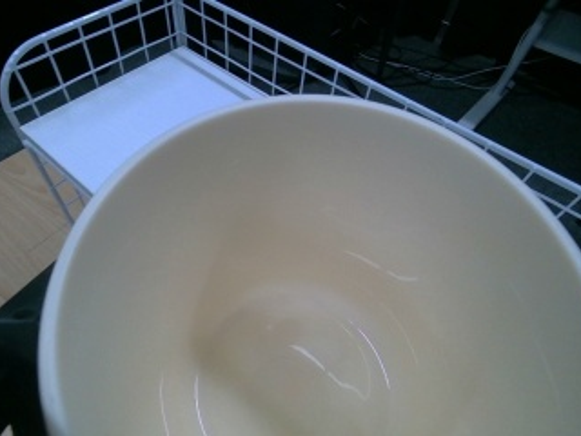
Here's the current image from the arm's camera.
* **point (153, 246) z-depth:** 3.4 inches
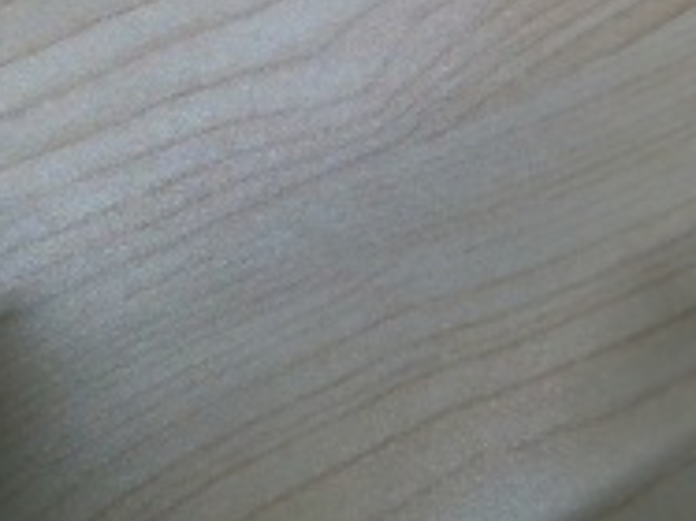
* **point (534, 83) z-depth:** 4.6 inches
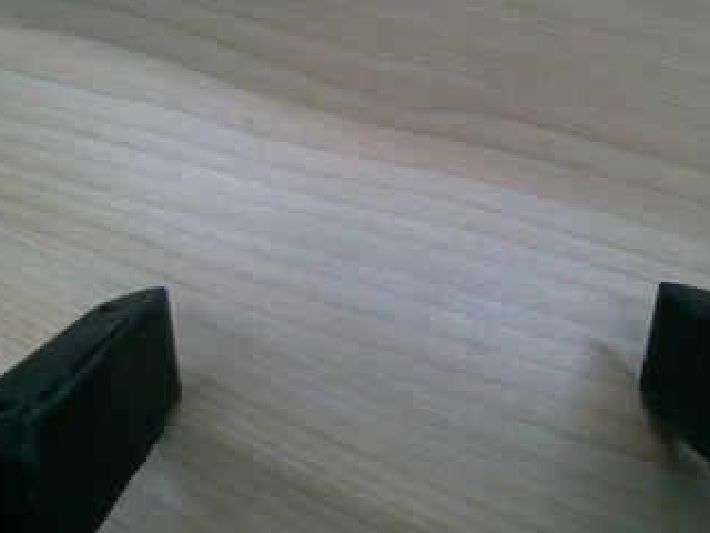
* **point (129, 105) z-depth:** 5.3 inches
